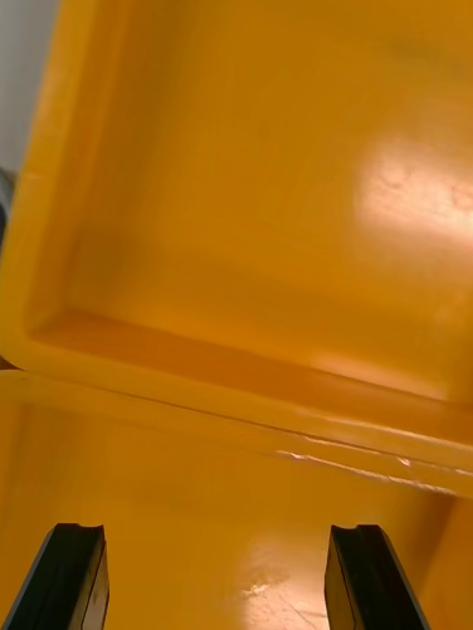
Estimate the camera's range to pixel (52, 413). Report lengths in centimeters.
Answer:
30.8
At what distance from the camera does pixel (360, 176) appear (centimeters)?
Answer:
30.4
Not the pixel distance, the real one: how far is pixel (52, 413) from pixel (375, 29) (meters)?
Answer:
0.304
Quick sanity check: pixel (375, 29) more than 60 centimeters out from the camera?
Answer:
No.
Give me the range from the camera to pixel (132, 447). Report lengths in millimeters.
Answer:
320
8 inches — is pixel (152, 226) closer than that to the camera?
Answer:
No.
